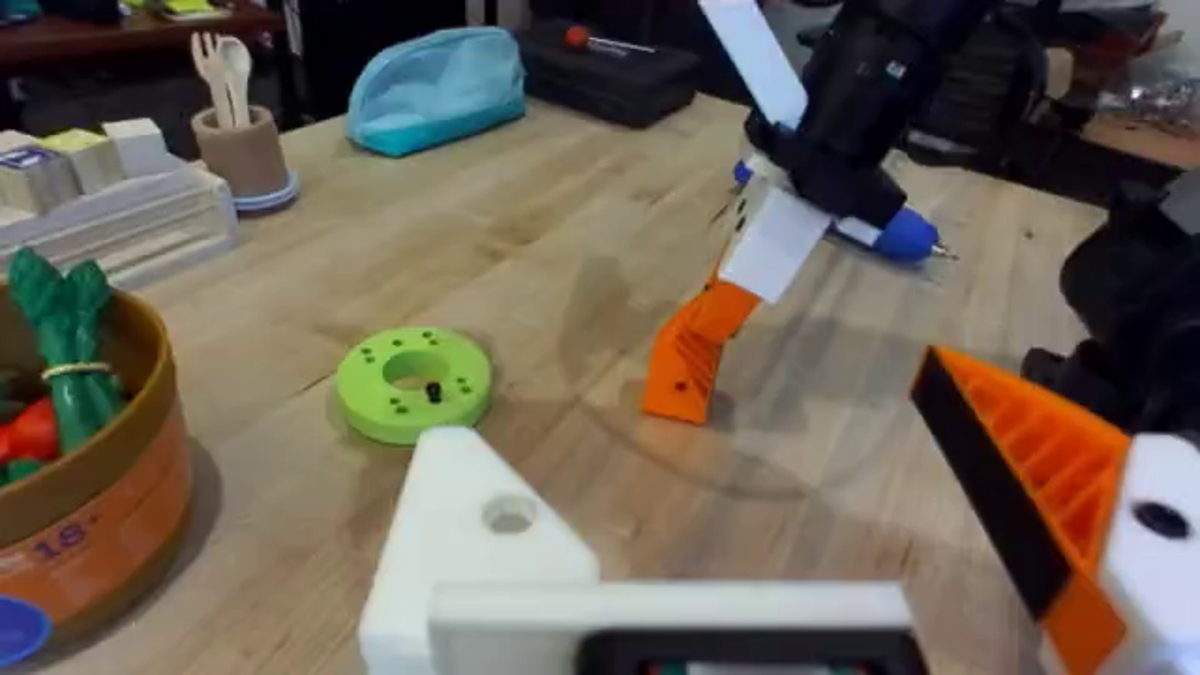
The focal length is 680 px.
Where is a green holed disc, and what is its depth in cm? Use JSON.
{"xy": [415, 374], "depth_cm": 41.8}
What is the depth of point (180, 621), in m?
0.286
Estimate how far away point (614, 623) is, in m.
0.084
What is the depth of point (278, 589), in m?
0.303
